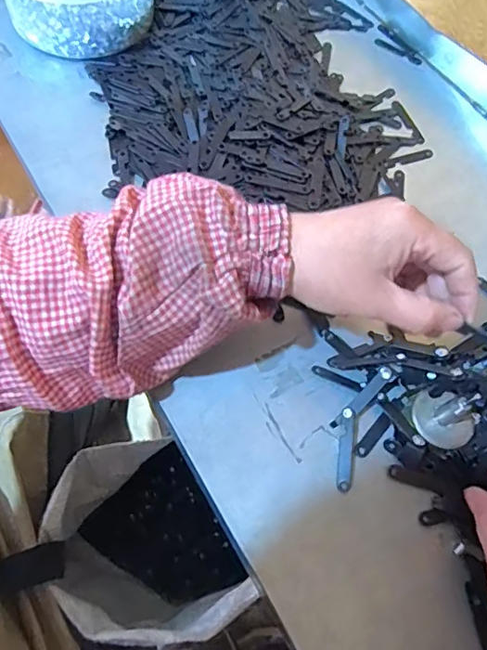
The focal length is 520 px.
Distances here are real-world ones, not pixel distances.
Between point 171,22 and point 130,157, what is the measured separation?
0.19 m

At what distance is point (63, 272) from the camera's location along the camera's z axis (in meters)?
0.29

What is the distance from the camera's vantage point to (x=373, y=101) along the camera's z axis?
484 millimetres

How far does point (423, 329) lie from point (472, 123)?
29.0 cm

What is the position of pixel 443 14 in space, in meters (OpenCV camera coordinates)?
(0.525, -0.826, 1.342)

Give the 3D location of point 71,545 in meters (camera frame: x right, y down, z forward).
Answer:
(-0.226, 0.282, 0.695)

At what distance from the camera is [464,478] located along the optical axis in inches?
13.49

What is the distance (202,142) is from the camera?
16.71 inches

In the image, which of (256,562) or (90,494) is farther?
(90,494)

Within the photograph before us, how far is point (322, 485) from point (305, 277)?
0.449 ft

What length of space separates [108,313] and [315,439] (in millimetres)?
161

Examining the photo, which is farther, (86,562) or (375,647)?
(86,562)

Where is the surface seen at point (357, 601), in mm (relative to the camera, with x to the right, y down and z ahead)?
(65, 157, 319)

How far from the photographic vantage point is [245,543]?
0.32 meters

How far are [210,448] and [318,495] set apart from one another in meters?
0.07

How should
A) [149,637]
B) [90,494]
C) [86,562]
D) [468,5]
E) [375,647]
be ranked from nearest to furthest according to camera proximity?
[375,647]
[149,637]
[90,494]
[86,562]
[468,5]

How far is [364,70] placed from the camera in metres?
0.50

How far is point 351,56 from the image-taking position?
510mm

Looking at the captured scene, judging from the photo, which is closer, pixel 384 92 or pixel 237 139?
pixel 237 139

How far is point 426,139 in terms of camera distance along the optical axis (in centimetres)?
47.6

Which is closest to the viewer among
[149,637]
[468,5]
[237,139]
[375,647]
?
[375,647]

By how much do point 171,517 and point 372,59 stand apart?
2.086 ft

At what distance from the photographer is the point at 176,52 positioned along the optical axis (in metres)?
0.49
